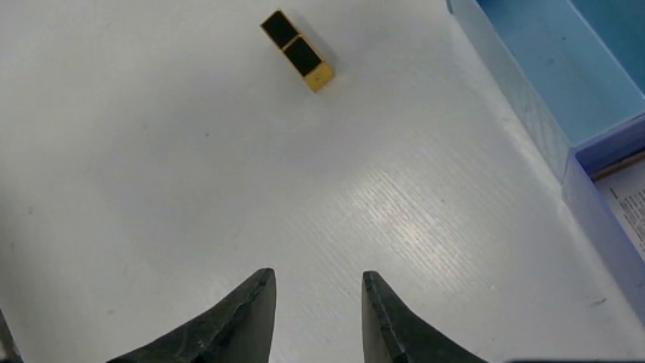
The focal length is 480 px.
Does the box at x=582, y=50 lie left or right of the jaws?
Right for the box at x=582, y=50.
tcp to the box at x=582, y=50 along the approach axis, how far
Around 0.212 meters to go.
